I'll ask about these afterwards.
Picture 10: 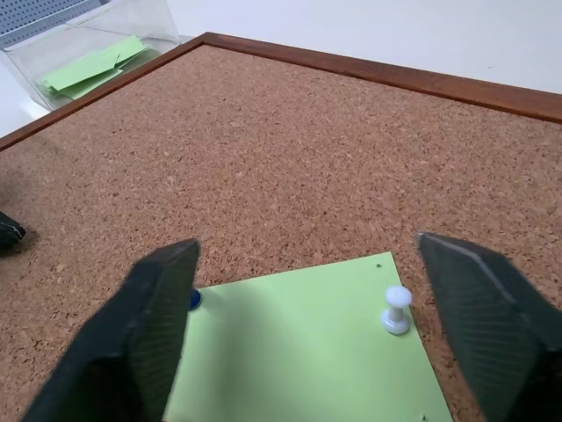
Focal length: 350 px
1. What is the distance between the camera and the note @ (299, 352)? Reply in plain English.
Its depth is about 10 cm.
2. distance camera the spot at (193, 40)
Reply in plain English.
Depth: 31 cm.
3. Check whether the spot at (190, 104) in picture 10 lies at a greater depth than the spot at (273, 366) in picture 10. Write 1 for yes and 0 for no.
1
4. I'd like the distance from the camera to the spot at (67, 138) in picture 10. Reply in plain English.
Roughly 23 cm.
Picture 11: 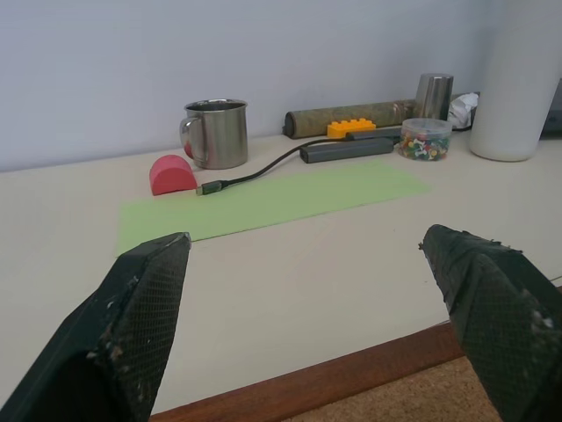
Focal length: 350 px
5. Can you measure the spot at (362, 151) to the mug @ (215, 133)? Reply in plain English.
That's roughly 21 cm.
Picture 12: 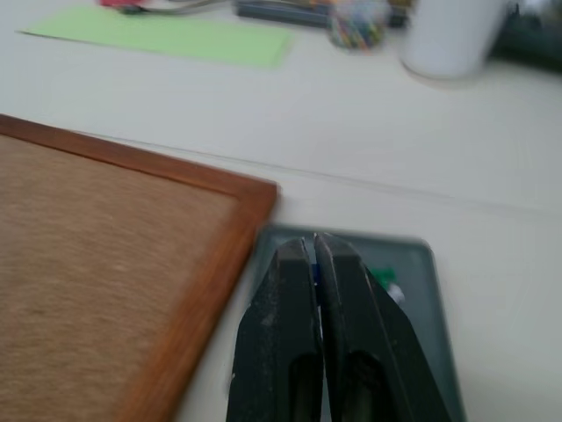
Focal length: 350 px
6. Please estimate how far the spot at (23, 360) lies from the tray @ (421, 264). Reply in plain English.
I get 19 cm.
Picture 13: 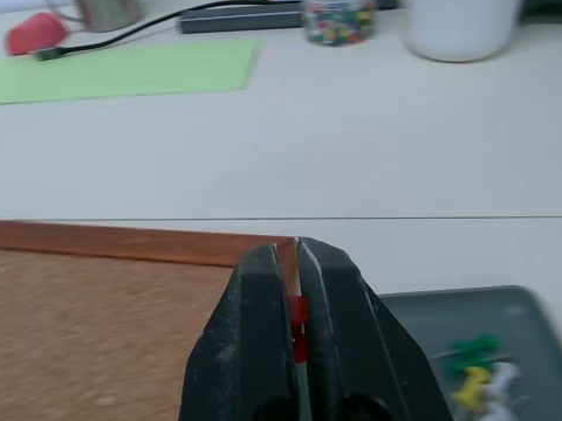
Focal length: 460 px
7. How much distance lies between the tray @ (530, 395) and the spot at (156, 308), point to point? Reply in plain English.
roughly 14 cm
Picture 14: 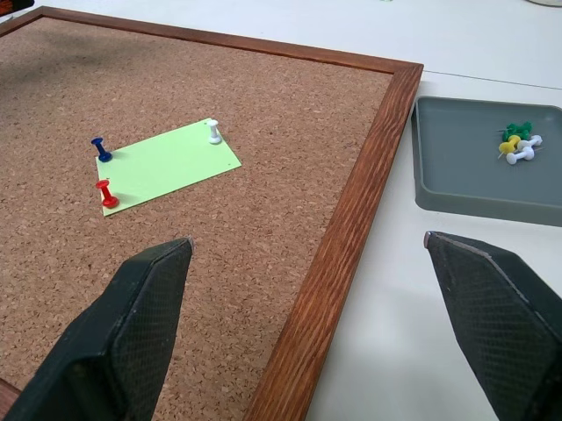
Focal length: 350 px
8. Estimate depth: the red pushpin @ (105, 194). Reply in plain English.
Estimated at 17 cm.
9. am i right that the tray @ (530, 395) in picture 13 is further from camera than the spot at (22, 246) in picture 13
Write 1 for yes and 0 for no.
0
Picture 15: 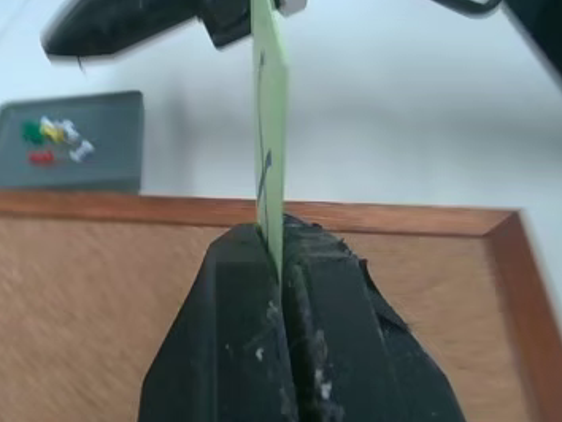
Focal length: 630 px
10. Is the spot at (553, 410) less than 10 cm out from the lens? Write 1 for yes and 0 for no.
0
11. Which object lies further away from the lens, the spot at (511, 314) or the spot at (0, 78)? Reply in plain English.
Looks like the spot at (0, 78).
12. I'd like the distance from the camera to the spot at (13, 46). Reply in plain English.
I'd say 46 cm.
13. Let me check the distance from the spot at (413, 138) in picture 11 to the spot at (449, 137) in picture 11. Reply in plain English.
About 5 cm.
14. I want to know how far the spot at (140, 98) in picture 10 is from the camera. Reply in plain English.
I'd say 25 cm.
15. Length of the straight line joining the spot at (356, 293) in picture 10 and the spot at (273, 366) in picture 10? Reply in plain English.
The distance is about 3 cm.
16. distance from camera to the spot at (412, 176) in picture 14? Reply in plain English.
Its depth is about 20 cm.
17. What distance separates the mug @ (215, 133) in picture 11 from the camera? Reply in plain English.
I'd say 43 cm.
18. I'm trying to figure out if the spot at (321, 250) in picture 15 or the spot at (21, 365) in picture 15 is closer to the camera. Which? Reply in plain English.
The spot at (321, 250) in picture 15 is the nearer one.
